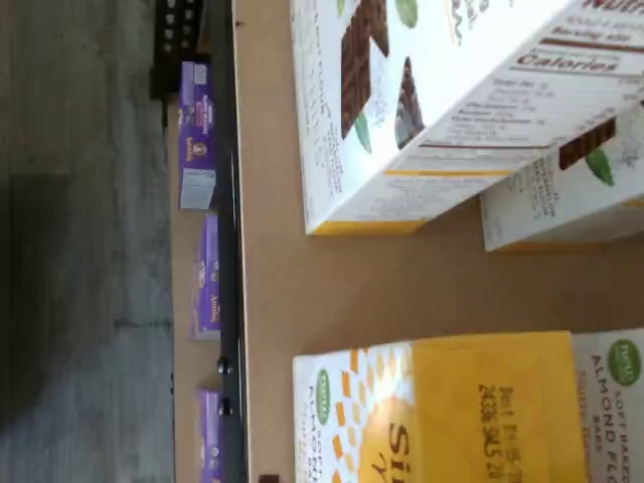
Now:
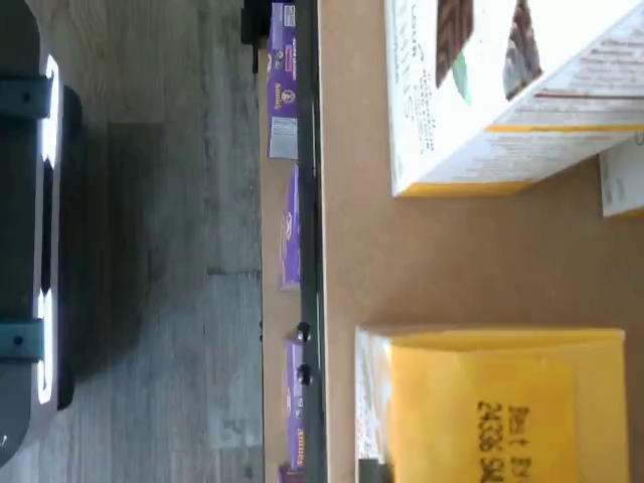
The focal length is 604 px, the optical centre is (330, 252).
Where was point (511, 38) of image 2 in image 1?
[400, 101]
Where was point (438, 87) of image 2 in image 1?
[343, 138]
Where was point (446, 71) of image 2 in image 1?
[350, 126]
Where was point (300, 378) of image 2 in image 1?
[219, 413]
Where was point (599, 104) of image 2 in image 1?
[470, 153]
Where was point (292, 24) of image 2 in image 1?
[203, 82]
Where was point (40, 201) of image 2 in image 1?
out of view
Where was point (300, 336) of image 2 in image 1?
[220, 369]
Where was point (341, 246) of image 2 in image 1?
[261, 280]
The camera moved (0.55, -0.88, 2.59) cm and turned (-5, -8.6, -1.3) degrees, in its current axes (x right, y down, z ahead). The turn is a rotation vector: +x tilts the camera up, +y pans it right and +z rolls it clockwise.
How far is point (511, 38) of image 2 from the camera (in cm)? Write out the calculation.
Match in image 1: (400, 101)
Lens distortion: small
Without the rotation = (400, 101) rotated by (5, 8.6, 1.3) degrees = (502, 41)
Shift in x = 502 − 511 = -9 px, too small to triangulate
Depth ≈ 13.9 cm
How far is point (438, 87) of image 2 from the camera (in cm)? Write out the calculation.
Match in image 1: (343, 138)
Lens distortion: small
Without the rotation = (343, 138) rotated by (5, 8.6, 1.3) degrees = (439, 81)
Shift in y = 81 − 87 = -6 px, too small to triangulate
Depth ≈ 18.8 cm
